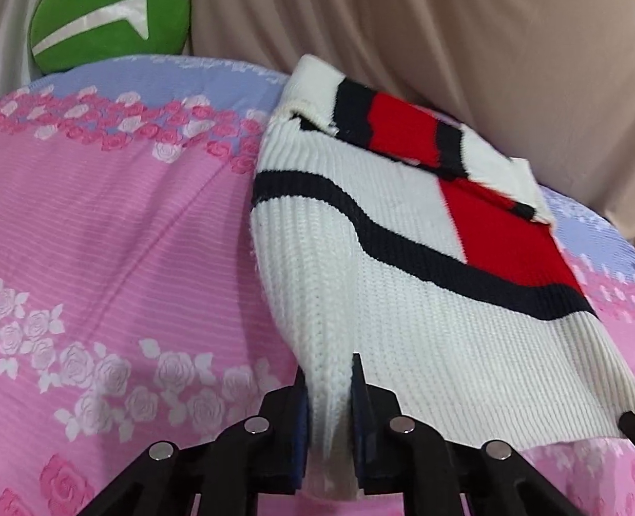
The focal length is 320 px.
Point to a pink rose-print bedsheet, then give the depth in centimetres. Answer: 73,256, 17 centimetres
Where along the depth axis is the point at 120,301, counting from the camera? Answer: 17 centimetres.
